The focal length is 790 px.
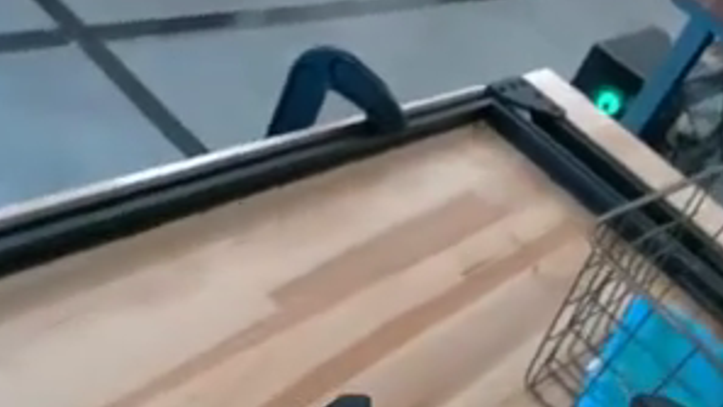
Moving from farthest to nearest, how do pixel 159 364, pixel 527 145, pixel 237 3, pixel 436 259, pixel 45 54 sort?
1. pixel 237 3
2. pixel 45 54
3. pixel 527 145
4. pixel 436 259
5. pixel 159 364

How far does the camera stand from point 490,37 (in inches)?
116.17

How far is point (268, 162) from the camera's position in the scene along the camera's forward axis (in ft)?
1.715

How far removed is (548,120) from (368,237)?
0.269 metres

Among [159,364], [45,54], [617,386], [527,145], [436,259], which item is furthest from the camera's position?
[45,54]

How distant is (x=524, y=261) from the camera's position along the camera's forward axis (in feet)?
1.849

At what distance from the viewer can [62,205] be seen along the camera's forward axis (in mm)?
426

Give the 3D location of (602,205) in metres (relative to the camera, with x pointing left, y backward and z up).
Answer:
(-0.203, -0.649, -0.002)

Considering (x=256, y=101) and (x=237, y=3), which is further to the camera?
(x=237, y=3)

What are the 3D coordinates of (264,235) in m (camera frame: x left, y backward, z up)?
(0.057, -0.486, -0.020)

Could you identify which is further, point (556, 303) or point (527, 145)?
point (527, 145)

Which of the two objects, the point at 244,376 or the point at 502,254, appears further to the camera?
the point at 502,254

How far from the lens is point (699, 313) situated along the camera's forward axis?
0.593m

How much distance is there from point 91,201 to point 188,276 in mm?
63

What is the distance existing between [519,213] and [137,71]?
62.42 inches

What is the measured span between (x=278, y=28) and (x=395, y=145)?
6.295ft

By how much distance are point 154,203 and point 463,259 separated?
20.7 cm

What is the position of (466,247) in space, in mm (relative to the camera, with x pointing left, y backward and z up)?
(-74, -550, -31)

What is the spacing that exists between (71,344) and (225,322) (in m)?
0.077

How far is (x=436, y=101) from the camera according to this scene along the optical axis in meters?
0.664

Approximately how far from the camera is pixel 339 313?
0.457 metres

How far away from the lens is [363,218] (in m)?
0.533

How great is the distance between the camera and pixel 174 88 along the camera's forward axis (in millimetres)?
2018
